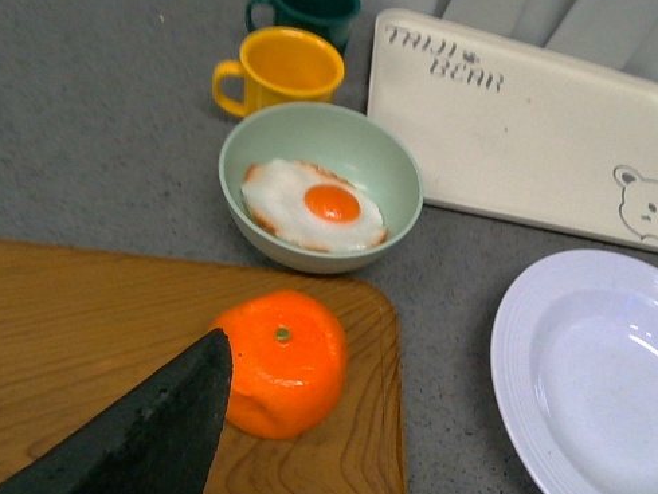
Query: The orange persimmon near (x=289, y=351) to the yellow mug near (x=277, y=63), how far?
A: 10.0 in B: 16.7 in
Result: A
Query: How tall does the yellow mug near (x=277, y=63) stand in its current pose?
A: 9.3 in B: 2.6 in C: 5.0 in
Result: B
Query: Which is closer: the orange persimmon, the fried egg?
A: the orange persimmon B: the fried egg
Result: A
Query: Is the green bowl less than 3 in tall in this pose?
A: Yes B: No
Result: A
